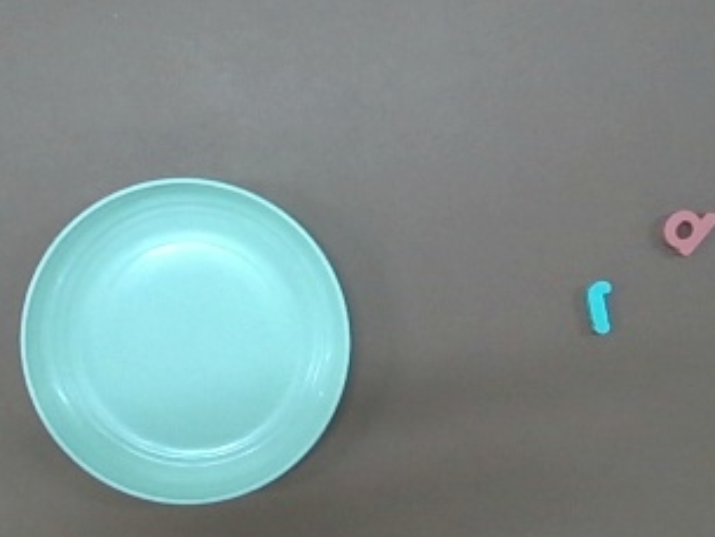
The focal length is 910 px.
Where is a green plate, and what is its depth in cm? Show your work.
Location: (184, 343)
Edges: (19, 342), (350, 342)
Apparent span = 350 - 19 = 331 px
True span: about 19.7 cm
Depth = focal length * true span / apparent span = 910 * 19.7 / 331 = 54.2 cm
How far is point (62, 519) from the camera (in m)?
0.576
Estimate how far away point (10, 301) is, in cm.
56.9
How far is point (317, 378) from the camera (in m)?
0.554
